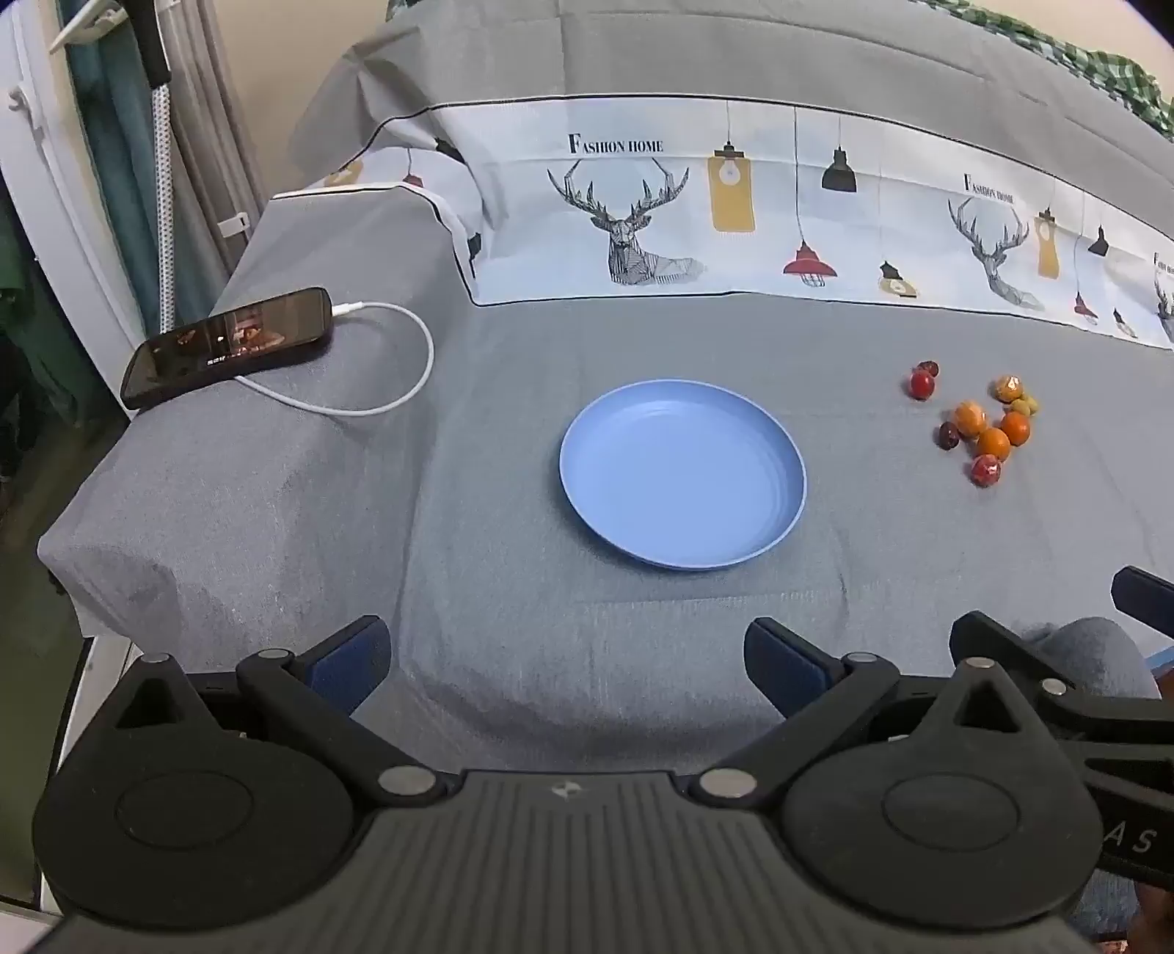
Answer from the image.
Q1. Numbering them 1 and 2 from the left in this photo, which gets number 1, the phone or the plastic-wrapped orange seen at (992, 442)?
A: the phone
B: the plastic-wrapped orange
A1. A: the phone

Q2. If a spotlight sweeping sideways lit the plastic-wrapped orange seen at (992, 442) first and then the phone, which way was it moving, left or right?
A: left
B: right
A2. A: left

